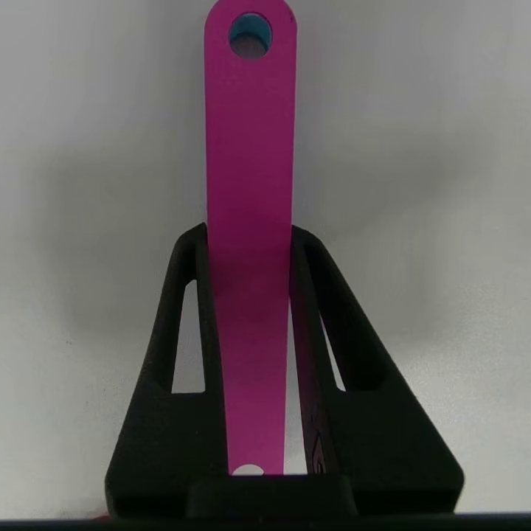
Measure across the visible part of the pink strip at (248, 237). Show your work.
Physical size ≈ 1.9 cm
Edge pixels: (208, 237), (290, 237)
Apparent size = 290 − 208 = 82 px
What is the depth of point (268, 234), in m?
0.11
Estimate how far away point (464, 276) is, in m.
0.13
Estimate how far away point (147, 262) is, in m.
0.13
